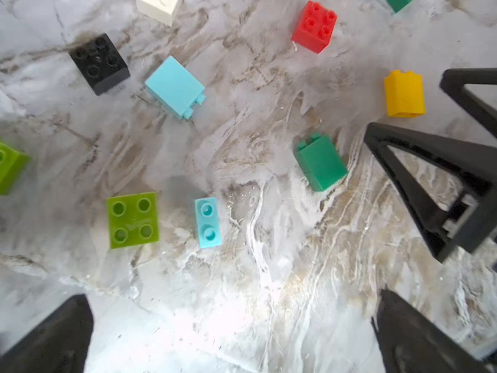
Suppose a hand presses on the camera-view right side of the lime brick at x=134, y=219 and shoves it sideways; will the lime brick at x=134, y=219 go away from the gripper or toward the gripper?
Away from the gripper.
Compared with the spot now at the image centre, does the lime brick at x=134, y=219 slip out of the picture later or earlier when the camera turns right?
Earlier.
